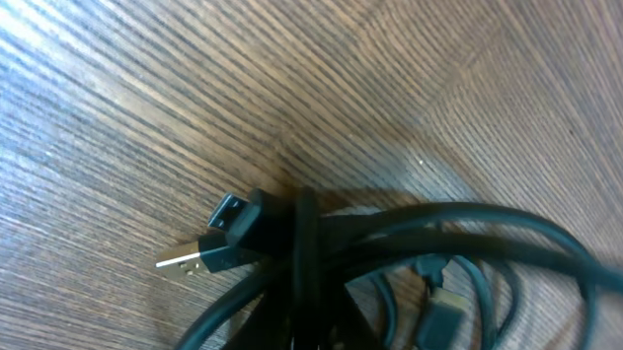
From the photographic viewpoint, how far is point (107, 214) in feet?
0.291

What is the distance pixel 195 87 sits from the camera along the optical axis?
0.085 meters

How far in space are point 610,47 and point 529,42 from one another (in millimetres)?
44

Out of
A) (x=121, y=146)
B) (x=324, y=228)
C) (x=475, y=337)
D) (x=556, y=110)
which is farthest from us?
(x=475, y=337)

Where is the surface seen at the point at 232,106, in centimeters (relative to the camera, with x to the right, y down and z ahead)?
(-2.2, -1.9, 9.0)

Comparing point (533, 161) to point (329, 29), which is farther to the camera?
point (533, 161)

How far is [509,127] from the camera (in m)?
0.125

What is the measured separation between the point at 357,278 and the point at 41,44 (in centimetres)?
11.8

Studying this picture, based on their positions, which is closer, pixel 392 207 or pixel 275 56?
pixel 275 56

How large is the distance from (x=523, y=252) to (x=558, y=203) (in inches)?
1.12

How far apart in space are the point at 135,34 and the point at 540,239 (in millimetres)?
186

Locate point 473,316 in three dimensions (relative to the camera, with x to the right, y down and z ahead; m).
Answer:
(0.082, 0.072, 0.161)

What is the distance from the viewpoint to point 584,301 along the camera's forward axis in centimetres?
19.0

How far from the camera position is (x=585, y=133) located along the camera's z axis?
0.141m

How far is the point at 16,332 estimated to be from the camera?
9.2cm

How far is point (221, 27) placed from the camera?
0.083m

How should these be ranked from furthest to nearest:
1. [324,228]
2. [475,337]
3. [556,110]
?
[475,337] > [556,110] > [324,228]

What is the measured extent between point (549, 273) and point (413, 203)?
0.354 ft

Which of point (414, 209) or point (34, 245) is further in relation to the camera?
point (414, 209)

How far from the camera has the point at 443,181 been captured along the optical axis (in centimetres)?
12.4

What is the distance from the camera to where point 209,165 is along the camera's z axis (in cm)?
9.3

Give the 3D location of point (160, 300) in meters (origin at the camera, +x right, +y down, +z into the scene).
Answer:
(-0.049, 0.040, 0.102)

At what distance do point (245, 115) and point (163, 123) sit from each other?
22mm
